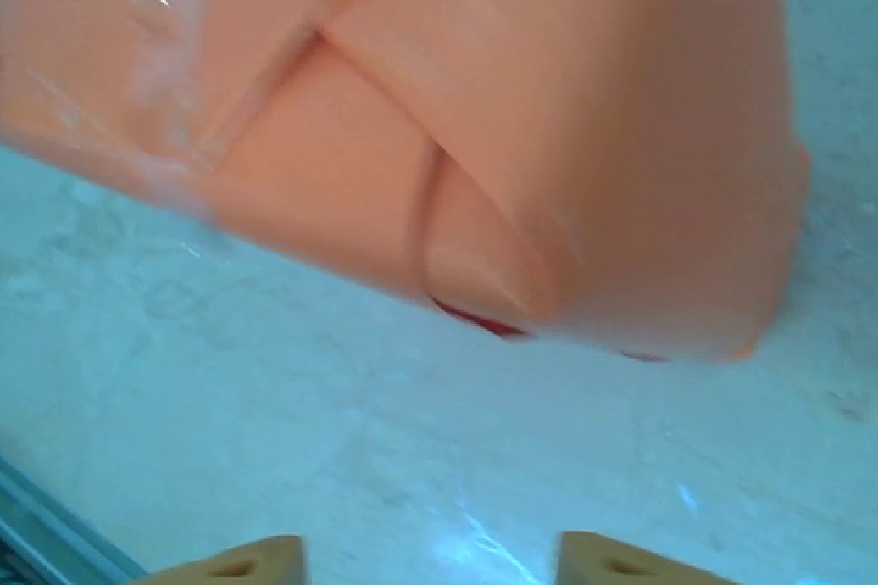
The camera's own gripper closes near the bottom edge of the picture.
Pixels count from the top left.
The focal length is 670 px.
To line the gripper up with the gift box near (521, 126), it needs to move 0.3 inches to the right.
